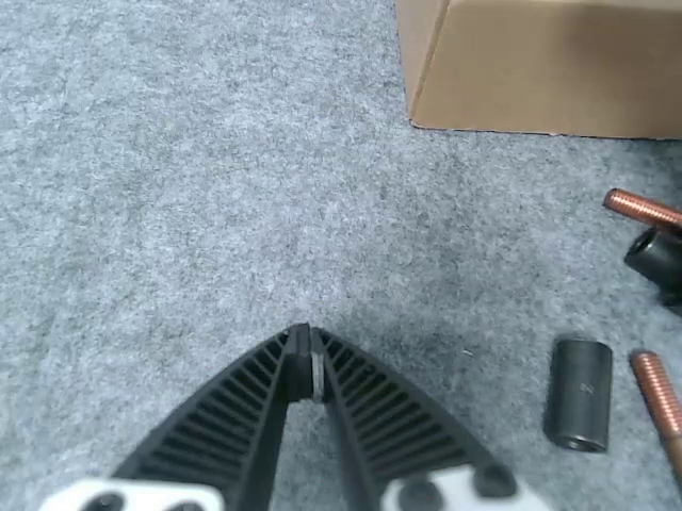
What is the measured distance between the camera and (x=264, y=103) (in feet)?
0.71

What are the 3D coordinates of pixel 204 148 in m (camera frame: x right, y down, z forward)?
(-0.057, -0.045, 0.202)

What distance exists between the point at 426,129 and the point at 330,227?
0.07 metres

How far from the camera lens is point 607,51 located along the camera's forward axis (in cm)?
17.8

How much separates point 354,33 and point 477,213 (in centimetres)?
11.3

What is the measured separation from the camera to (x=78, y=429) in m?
0.15

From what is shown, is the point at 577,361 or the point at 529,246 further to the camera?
the point at 529,246

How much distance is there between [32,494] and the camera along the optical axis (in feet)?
0.47

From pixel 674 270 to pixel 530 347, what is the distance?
0.06m

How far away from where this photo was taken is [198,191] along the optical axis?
193 millimetres

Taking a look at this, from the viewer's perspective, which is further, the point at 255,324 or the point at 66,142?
the point at 66,142

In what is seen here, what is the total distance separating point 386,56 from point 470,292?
125 millimetres

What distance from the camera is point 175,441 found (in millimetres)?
86

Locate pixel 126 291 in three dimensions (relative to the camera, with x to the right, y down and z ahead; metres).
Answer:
(-0.076, 0.013, 0.173)

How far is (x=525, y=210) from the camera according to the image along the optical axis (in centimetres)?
20.4

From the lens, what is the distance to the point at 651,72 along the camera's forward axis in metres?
0.19

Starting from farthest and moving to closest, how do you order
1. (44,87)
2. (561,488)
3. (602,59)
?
(44,87)
(602,59)
(561,488)

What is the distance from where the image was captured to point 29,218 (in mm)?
181

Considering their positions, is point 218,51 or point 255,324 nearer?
point 255,324

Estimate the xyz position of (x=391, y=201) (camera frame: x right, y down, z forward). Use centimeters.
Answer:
(2.2, -2.3, 19.9)

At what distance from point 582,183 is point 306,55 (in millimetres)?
140

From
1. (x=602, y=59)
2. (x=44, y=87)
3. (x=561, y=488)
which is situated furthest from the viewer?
(x=44, y=87)

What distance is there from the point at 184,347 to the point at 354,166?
10.0 centimetres
